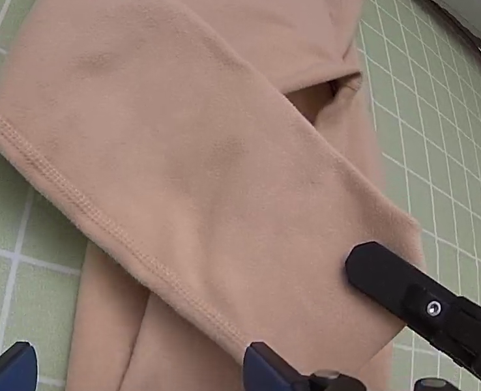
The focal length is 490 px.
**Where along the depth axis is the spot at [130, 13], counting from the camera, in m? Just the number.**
0.203

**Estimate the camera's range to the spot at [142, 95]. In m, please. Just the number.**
0.206

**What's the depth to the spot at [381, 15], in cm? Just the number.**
51.6

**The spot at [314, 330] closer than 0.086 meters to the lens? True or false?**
False

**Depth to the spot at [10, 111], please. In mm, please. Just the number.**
179

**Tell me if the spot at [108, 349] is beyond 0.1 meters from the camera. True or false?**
True

